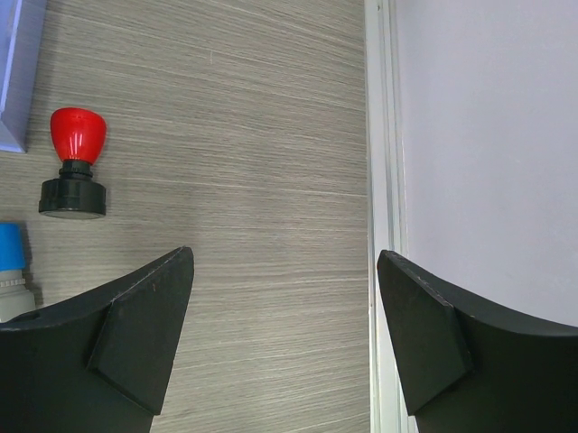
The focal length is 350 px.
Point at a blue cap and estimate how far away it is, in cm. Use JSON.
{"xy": [11, 243], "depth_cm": 22.9}
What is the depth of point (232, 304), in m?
0.312
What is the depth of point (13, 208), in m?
0.250
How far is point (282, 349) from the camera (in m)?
0.328
